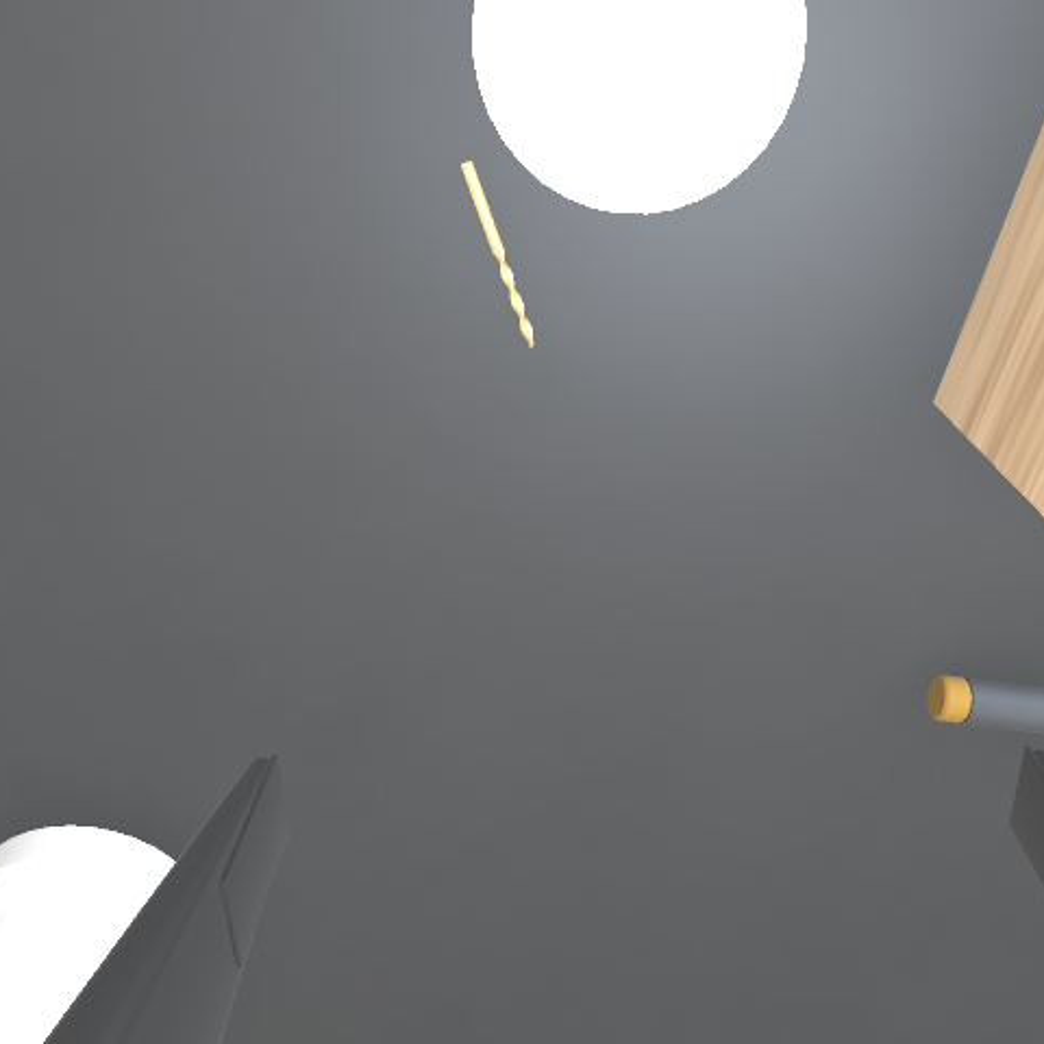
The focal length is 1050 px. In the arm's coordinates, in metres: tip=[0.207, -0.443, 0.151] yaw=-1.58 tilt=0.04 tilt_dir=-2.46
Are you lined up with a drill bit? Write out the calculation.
Drill bit: pixel (496, 244)
Going straight down, the gripper lands at: (593, 368)
Gap right in the picture ≈ -0.027 m
Gap up in the picture ≈ 0.038 m
Picture right, in the arm's axes = (cos(yaw), sin(yaw)) = (cos(-1.58), sin(-1.58)) = (-0.009, -1.000)
Picture up, in the arm's axes = (-sin(yaw), cos(yaw)) = (1.000, -0.009)
Move = gap right × picture right + gap up × picture up = -0.027 × (-0.009, -1.000) + 0.038 × (1.000, -0.009) = (0.038, 0.027) m
Goal = tip + move = (0.207, -0.443) + (0.038, 0.027) = (0.245, -0.416) m
Distance to move = √(0.038² + 0.027²) = 0.047 m
Lined up (within 0.02 m)? 0.047 ≥ 0.02, so no
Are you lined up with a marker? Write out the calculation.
Marker: pixel (1040, 710)
Going straight down, the gripper lands at: (593, 368)
Gap right in the picture ≈ 0.153 m
Gap up in the picture ≈ -0.120 m
Picture right, in the arm's axes = (cos(yaw), sin(yaw)) = (cos(-1.58), sin(-1.58)) = (-0.009, -1.000)
Picture up, in the arm's axes = (-sin(yaw), cos(yaw)) = (1.000, -0.009)
Move = gap right × picture right + gap up × picture up = 0.153 × (-0.009, -1.000) + (-0.120) × (1.000, -0.009) = (-0.121, -0.152) m
Goal = tip + move = (0.207, -0.443) + (-0.121, -0.152) = (0.086, -0.595) m
Distance to move = √((-0.121)² + (-0.152)²) = 0.194 m
Lined up (within 0.02 m)? 0.194 ≥ 0.02, so no
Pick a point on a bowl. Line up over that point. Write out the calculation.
Bowl: pixel (638, 92)
Going straight down, the gripper lands at: (593, 368)
Gap right in the picture ≈ 0.012 m
Gap up in the picture ≈ 0.077 m
Picture right, in the arm's axes = (cos(yaw), sin(yaw)) = (cos(-1.58), sin(-1.58)) = (-0.009, -1.000)
Picture up, in the arm's axes = (-sin(yaw), cos(yaw)) = (1.000, -0.009)
Move = gap right × picture right + gap up × picture up = 0.012 × (-0.009, -1.000) + 0.077 × (1.000, -0.009) = (0.077, -0.013) m
Goal = tip + move = (0.207, -0.443) + (0.077, -0.013) = (0.284, -0.456) m
Distance to move = √(0.077² + (-0.013)²) = 0.078 m
Lined up before the move (within 0.02 m)? 0.078 ≥ 0.02, so no
